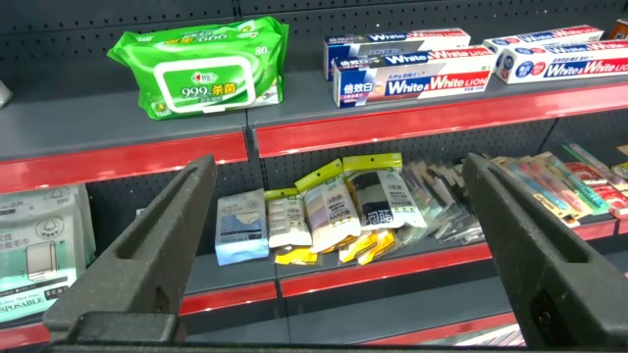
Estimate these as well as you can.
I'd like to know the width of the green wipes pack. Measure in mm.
Something like 107 mm.
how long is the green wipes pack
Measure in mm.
My estimate is 180 mm.
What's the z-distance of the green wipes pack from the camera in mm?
It's 384 mm away.
